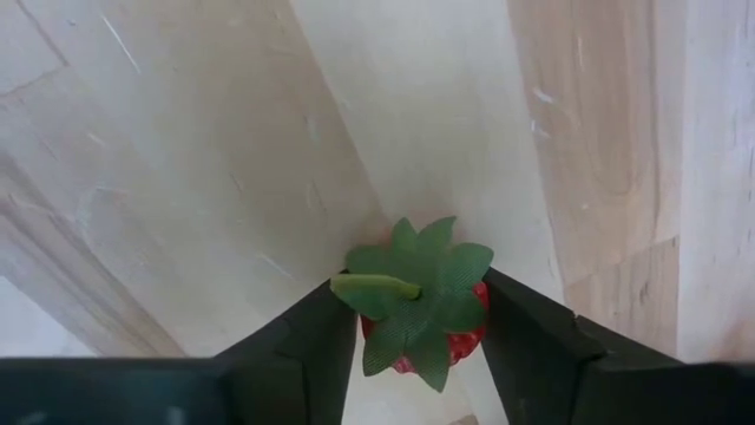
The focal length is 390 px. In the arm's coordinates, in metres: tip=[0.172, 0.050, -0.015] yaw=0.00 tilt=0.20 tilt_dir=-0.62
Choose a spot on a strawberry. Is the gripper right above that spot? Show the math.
Strawberry: pixel (420, 309)
Going straight down, the gripper lands at: (416, 281)
Gap right in the image: about -0.005 m
Gap up in the image: about 0.009 m (measured in the arm's xy plane; from this camera angle, the point appears below the landing spot)
Image right, in the arm's axes = (cos(yaw), sin(yaw)) = (cos(0.00), sin(0.00)) = (1.000, 0.000)
Image up, in the arm's axes = (-sin(yaw), cos(yaw)) = (0.000, 1.000)
Move = gap right * image right + gap up * image up = -0.005 * (1.000, 0.000) + 0.009 * (0.000, 1.000) = (-0.005, 0.009) m
Goal = tip + move = (0.172, 0.050) + (-0.005, 0.009) = (0.167, 0.059) m
Length of the move = sqrt((-0.005)^2 + 0.009^2) = 0.010 m
Lined up (within 0.02 m)? 0.010 < 0.02, so yes
